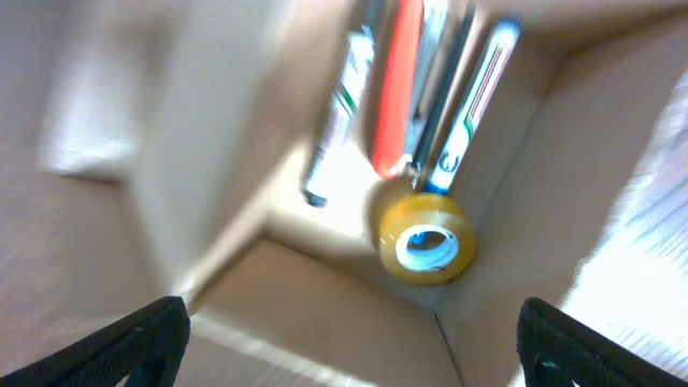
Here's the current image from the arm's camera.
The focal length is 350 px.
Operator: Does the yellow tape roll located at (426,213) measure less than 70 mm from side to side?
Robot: yep
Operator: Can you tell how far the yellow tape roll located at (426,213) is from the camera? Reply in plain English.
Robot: The camera is 200 mm from the yellow tape roll located at (426,213).
